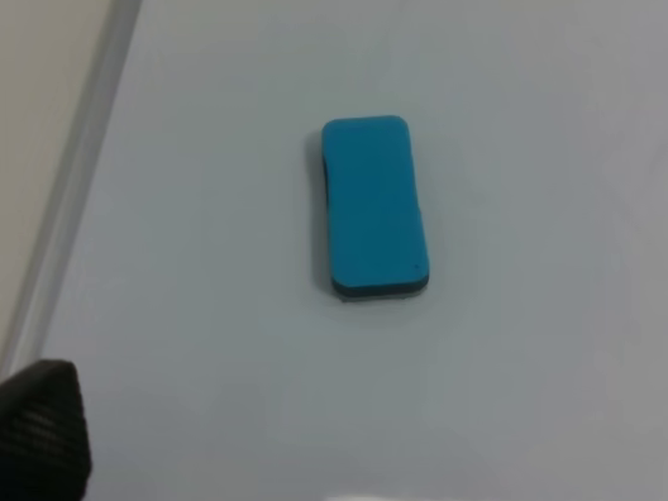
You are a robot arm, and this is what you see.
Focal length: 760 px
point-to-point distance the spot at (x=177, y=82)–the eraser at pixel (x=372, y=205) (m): 0.13
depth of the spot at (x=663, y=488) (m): 0.30
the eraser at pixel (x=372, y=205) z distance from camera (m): 0.36
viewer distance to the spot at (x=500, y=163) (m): 0.38
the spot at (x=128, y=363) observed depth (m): 0.34
